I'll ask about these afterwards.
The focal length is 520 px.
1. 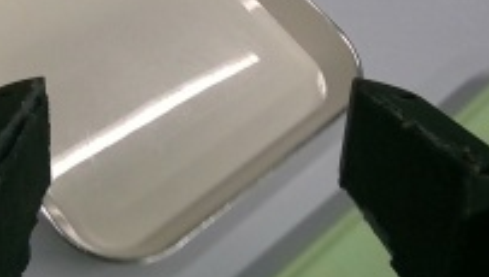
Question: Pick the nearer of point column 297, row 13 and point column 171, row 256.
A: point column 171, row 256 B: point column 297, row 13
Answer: A

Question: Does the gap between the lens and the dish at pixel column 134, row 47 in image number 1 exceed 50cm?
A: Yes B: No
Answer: B

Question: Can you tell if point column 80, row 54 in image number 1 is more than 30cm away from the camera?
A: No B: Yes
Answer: A

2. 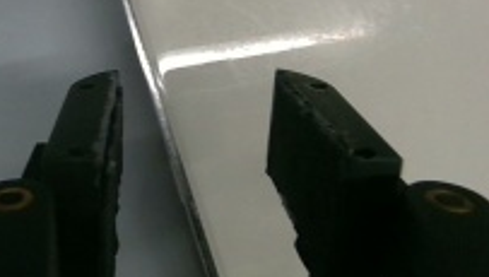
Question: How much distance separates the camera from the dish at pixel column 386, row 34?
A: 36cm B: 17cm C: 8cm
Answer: B

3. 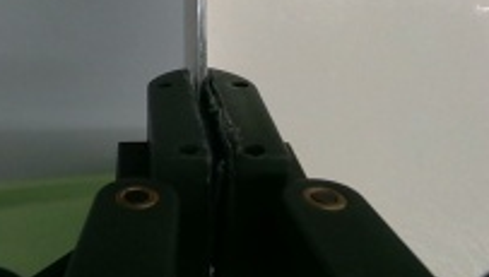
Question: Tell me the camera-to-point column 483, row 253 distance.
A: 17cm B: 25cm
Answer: A

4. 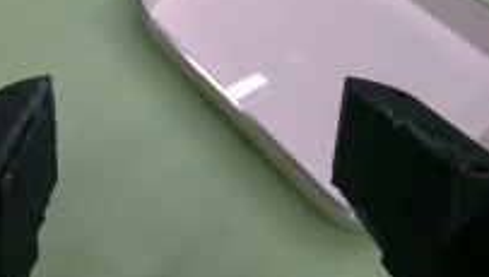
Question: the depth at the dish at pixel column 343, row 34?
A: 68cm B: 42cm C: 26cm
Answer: C

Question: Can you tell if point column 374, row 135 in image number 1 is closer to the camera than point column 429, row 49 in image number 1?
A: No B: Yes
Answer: B

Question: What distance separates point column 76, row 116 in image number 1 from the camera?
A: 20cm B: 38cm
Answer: A

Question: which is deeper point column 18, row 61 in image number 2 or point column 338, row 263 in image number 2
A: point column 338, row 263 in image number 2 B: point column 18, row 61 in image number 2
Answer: B

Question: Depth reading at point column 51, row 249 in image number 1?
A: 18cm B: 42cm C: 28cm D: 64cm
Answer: A

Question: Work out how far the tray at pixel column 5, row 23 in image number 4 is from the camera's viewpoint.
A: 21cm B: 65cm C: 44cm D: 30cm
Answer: A

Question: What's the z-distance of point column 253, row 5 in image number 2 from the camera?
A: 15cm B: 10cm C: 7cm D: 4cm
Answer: A

